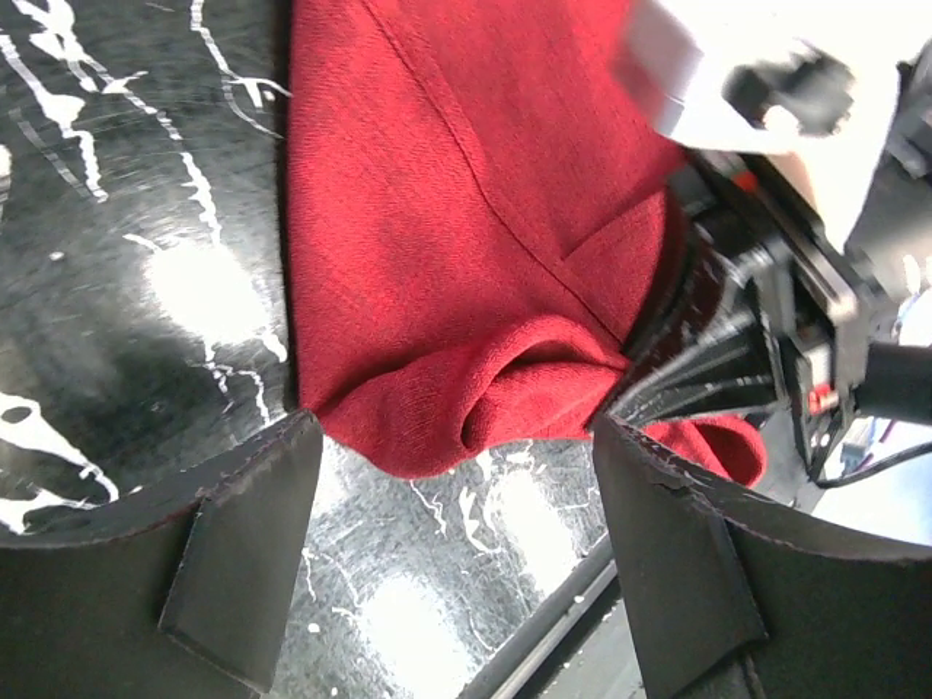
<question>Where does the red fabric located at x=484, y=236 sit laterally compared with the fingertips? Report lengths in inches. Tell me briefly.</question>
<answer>Maybe 0.3 inches to the right.</answer>
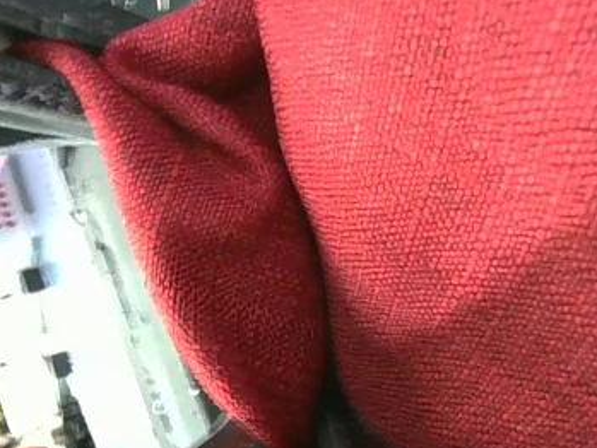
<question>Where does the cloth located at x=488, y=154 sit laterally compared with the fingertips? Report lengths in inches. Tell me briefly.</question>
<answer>Maybe 1.0 inches to the right.</answer>
